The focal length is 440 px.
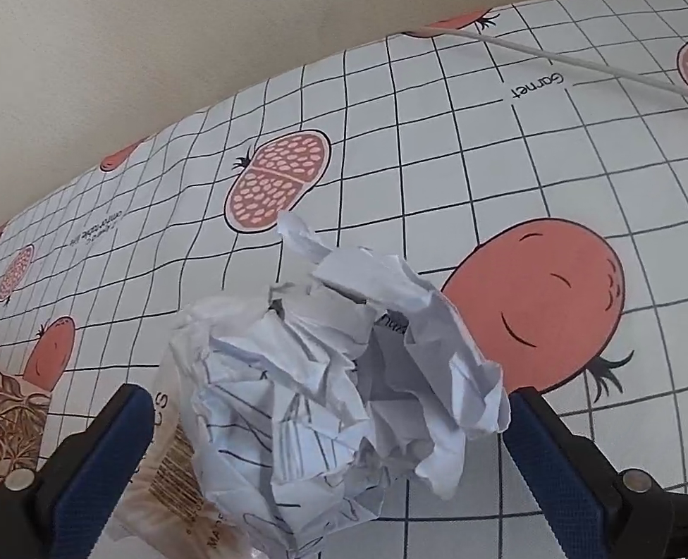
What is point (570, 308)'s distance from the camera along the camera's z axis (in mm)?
130

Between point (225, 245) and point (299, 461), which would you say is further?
point (225, 245)

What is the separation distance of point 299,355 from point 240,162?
0.196 m

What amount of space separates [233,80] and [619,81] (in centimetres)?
31.3

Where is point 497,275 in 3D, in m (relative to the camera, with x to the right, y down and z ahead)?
(0.054, -0.001, 0.147)

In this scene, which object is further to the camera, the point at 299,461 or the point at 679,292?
the point at 679,292

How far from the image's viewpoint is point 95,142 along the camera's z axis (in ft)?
1.360

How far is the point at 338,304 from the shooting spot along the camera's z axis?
8.8 centimetres

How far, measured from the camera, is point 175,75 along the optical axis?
346 mm

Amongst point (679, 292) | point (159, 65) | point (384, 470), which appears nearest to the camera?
point (384, 470)

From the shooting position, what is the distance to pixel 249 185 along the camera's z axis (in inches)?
9.16

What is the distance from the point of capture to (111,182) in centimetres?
32.3

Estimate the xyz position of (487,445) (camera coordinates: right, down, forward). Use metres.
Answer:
(0.044, 0.051, 0.121)

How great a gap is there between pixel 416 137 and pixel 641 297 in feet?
0.408

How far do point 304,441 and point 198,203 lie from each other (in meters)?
0.204

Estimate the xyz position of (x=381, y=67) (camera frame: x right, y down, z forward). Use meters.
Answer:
(0.023, -0.125, 0.235)

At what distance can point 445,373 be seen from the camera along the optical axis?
7.8cm

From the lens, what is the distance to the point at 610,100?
0.521 feet

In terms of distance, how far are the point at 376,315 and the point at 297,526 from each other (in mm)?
47

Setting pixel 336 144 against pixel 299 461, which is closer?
pixel 299 461

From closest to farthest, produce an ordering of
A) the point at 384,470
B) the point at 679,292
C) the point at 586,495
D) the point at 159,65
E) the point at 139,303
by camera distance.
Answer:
the point at 586,495 < the point at 384,470 < the point at 679,292 < the point at 139,303 < the point at 159,65

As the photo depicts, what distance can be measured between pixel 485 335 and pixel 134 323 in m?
0.179

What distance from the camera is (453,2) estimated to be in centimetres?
27.8
